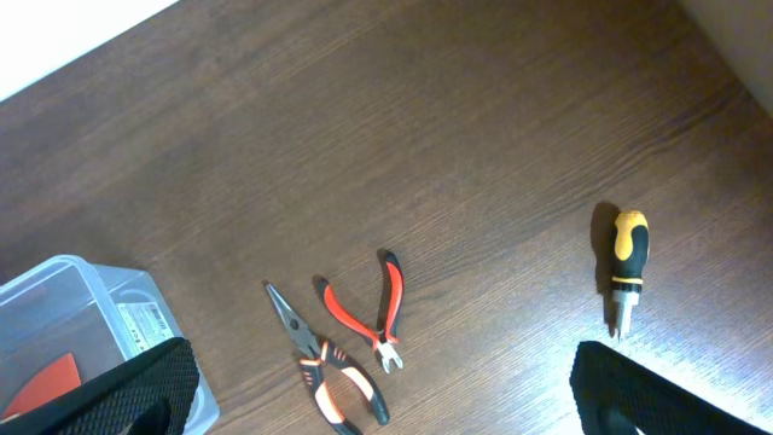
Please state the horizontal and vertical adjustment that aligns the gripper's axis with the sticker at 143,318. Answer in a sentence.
Aligning the claw with the sticker at 143,318 in gripper coordinates takes 20.0cm left and 13.9cm down.
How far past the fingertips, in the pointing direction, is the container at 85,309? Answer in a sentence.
Ignoring sideways offset, the container at 85,309 is ahead of the fingertips along the tool axis by 23.6cm.
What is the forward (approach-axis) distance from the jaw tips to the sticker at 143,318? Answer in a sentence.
Moving straight along its axis, the tool tip reaches the level of the sticker at 143,318 after 18.4cm.
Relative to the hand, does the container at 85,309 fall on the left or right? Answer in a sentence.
Compared with the jaws, the container at 85,309 is off to the left.
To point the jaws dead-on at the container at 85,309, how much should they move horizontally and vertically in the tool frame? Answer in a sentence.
The sideways and vertical offset from the gripper's axis to the container at 85,309 is 29.6cm left and 17.2cm down.
